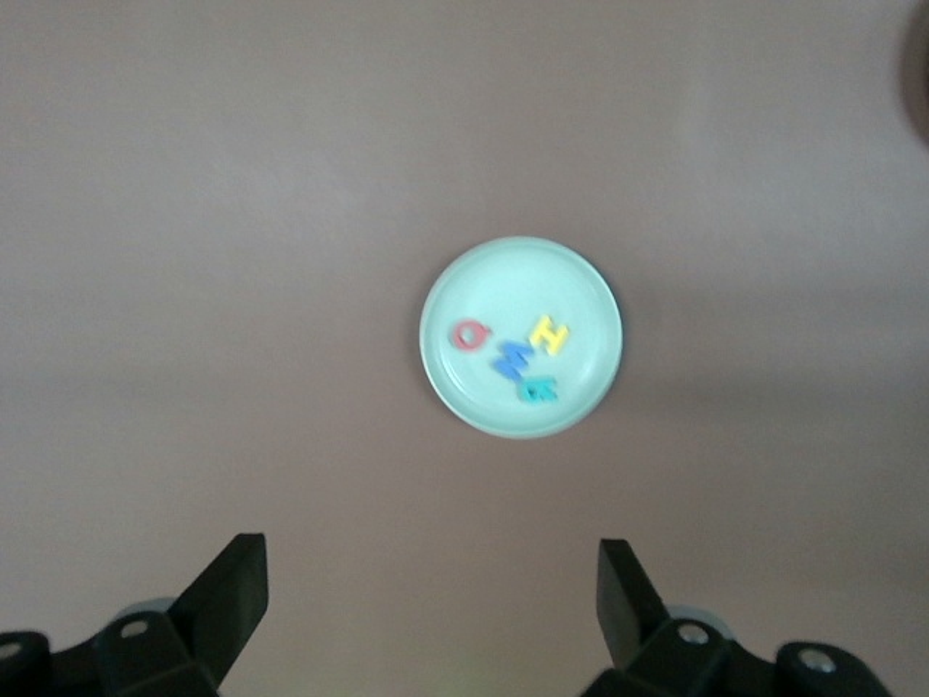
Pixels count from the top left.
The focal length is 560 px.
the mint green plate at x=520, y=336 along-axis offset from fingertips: 42.2 centimeters
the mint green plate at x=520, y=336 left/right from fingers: 6.2 centimeters right
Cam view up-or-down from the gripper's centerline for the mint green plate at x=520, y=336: up
